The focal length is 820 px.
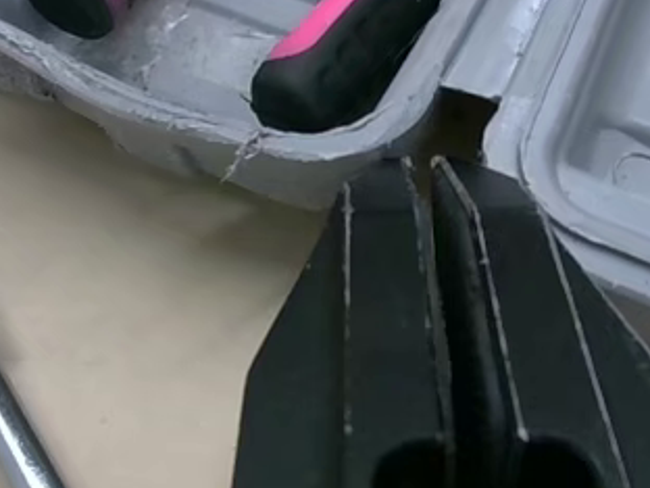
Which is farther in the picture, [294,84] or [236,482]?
[294,84]

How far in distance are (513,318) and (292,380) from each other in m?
0.02

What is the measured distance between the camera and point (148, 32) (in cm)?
12.9

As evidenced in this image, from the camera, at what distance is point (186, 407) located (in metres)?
0.11

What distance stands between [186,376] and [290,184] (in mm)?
29

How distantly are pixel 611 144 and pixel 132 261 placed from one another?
72 mm

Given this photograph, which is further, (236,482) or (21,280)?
(21,280)

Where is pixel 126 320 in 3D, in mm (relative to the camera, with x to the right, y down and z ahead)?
(-27, 10, 118)

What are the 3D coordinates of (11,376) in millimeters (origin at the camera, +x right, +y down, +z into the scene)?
(-42, 18, 116)

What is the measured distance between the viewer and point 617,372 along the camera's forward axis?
0.201 ft

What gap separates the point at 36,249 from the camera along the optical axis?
12.4cm

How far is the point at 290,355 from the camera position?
64 millimetres

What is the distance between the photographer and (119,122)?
0.11 m

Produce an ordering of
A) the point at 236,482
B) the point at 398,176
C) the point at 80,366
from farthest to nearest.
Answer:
the point at 80,366
the point at 398,176
the point at 236,482

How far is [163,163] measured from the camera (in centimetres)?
11.7

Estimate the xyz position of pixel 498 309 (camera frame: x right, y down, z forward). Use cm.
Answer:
(1.4, 0.5, 6.5)

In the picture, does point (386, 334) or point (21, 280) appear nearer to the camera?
point (386, 334)

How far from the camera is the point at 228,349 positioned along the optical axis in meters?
0.11

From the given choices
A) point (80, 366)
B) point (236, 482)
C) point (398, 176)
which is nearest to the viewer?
point (236, 482)

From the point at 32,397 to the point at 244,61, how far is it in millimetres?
56

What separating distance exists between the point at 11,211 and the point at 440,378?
0.287 ft

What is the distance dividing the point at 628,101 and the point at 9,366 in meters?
0.10

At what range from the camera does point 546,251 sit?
70 millimetres
